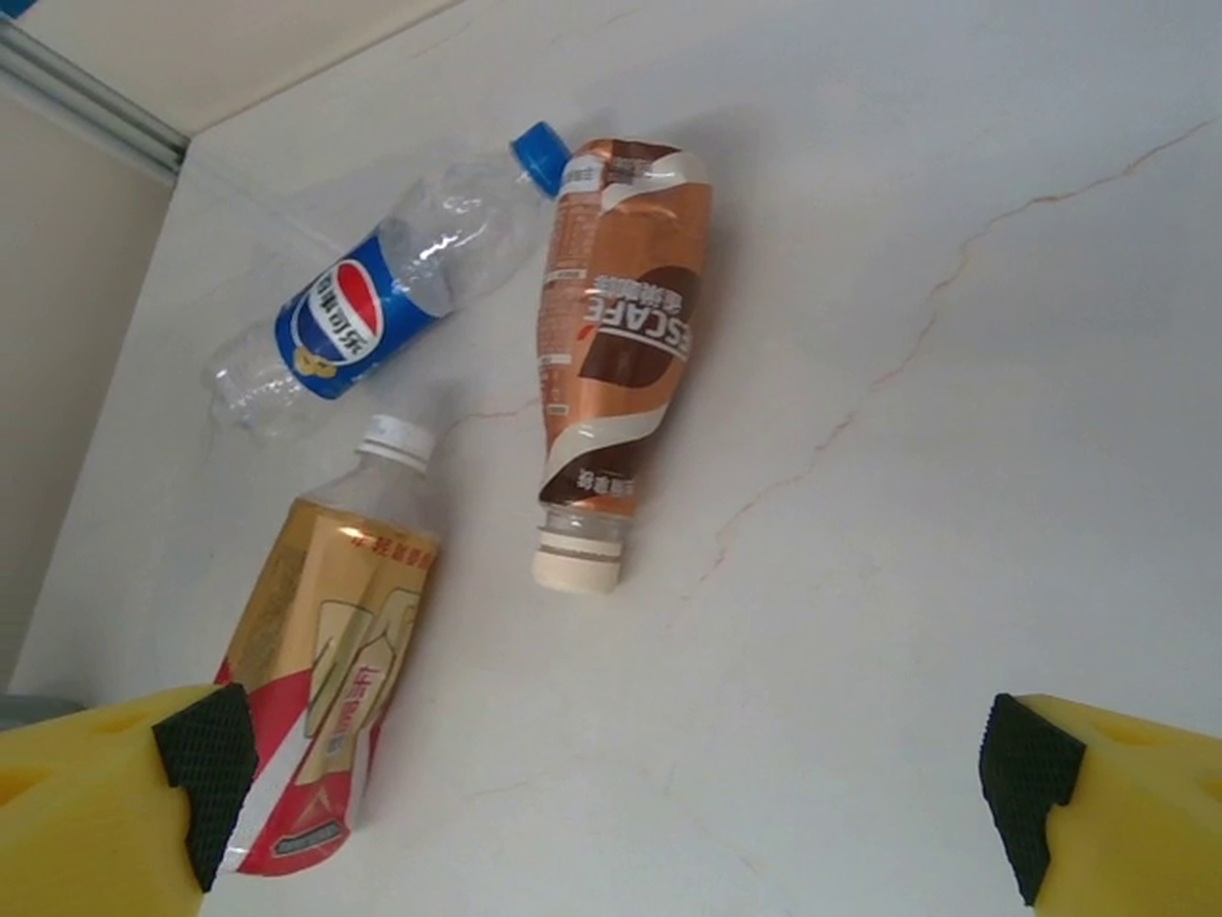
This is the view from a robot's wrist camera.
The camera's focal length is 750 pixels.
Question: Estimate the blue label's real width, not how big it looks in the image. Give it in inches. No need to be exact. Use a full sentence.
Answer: Edge to edge, the blue label spans 2 inches.

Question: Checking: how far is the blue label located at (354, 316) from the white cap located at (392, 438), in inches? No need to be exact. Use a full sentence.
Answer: Measured point to point, the blue label located at (354, 316) and the white cap located at (392, 438) are 3 inches apart.

